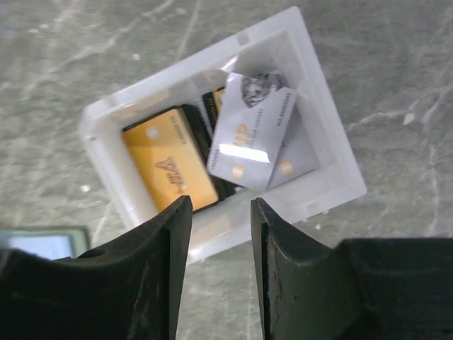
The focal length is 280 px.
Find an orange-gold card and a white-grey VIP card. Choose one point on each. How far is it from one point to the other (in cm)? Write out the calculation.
Orange-gold card: pixel (161, 145), depth ≈ 23.4 cm
White-grey VIP card: pixel (257, 108), depth ≈ 22.1 cm
Offset in the image plane ≈ 8.5 cm
Depth offset = 23.4 − 22.1 = 1.3 cm
Distance = √(offset in the image plane² + depth offset²) = √(8.5² + 1.3²) = 8.6 cm
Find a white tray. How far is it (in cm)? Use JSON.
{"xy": [277, 42], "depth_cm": 17.4}
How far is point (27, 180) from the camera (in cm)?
26.6
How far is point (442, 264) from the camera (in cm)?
3.2
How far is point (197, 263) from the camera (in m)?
0.271
